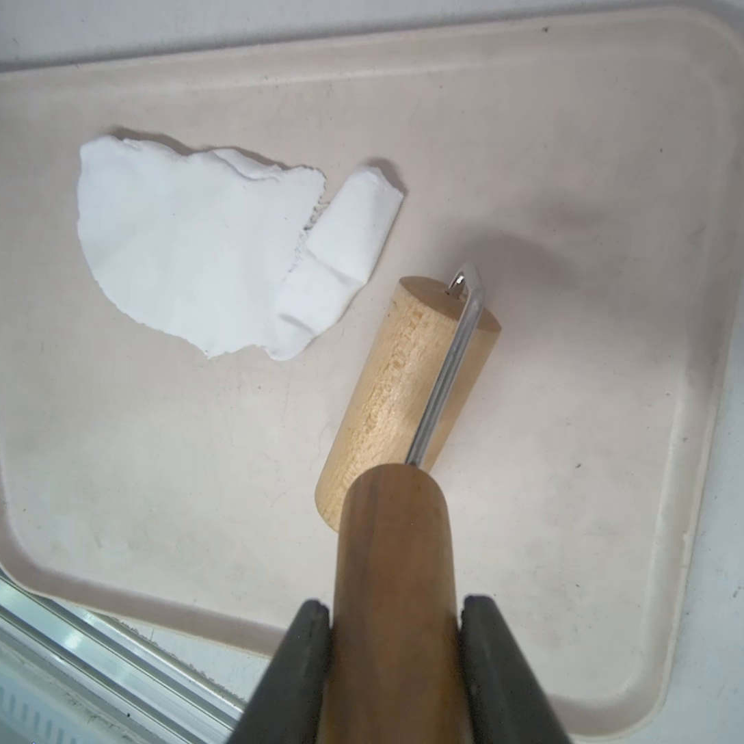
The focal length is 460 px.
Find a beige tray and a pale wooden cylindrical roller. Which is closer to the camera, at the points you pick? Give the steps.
Beige tray: at (564, 138), depth ≈ 17.2 cm
Pale wooden cylindrical roller: at (414, 338), depth ≈ 14.9 cm
Depths: 14.9 < 17.2
Answer: pale wooden cylindrical roller
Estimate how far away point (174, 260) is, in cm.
22.5
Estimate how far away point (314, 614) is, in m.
0.086
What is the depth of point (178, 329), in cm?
23.4
